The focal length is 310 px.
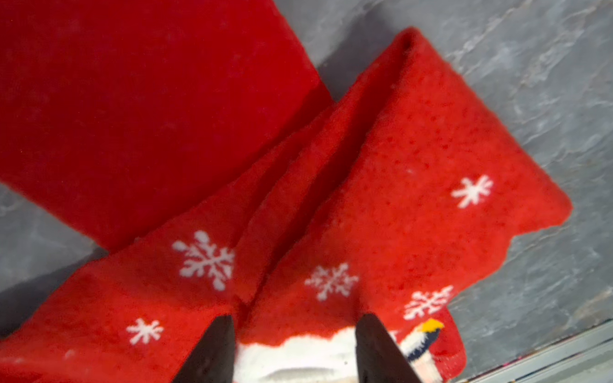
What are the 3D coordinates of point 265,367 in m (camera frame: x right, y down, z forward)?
(-0.015, 0.057, 0.113)

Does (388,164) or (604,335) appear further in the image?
(604,335)

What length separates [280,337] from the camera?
4.12 inches

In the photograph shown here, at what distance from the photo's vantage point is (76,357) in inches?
4.12

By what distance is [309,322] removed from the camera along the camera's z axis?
103mm

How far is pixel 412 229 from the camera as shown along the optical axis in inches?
3.61

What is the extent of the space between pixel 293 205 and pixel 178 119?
0.04 m

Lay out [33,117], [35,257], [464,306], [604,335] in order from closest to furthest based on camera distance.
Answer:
[33,117]
[35,257]
[464,306]
[604,335]

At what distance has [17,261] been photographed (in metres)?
0.09

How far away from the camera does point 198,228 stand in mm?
91

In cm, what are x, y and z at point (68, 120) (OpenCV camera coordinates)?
(-5.6, -1.6, 6.9)

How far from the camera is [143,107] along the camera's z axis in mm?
72

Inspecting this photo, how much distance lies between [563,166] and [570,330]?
13.5cm

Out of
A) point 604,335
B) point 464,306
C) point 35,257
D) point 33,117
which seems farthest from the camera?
point 604,335

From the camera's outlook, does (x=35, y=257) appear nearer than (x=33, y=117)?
No

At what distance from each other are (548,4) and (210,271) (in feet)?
0.41

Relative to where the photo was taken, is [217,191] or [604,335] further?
[604,335]

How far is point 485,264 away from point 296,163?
0.07 meters

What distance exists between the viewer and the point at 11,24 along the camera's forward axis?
56 mm

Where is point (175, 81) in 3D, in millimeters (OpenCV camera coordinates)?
(-32, -25, 71)

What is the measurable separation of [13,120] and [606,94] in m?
0.18

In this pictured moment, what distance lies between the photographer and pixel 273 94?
0.08m

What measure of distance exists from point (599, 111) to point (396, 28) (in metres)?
0.09
